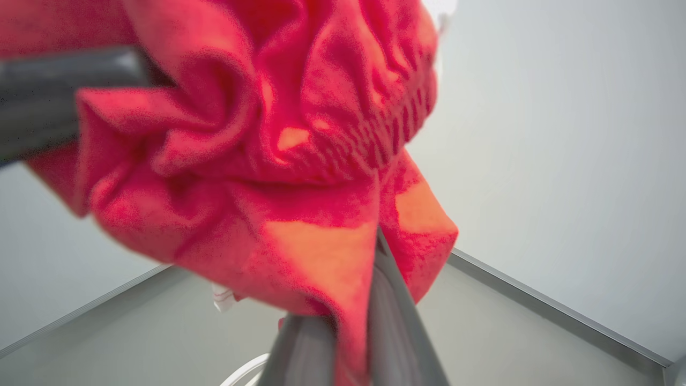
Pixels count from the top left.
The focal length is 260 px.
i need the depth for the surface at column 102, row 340 51.2 cm
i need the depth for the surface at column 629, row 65 34.0 cm
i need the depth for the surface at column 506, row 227 54.3 cm
